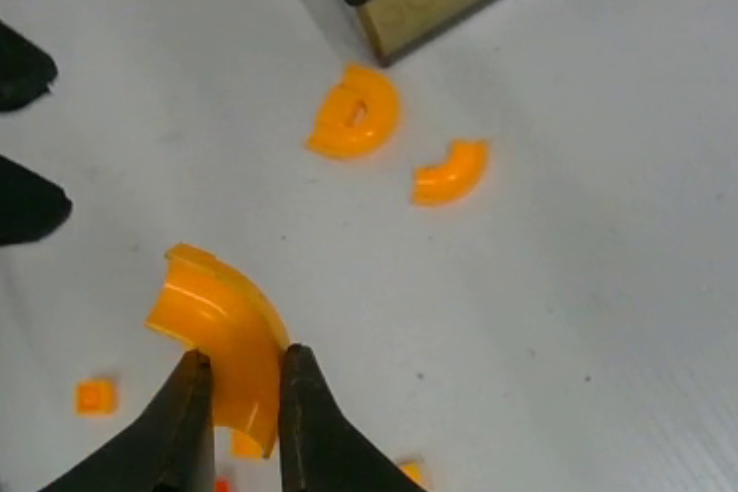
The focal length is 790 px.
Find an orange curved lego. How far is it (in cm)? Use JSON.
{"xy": [360, 116], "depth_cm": 39.2}
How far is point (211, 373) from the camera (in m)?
0.137
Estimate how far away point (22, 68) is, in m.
0.141
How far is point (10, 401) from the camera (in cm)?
41.2
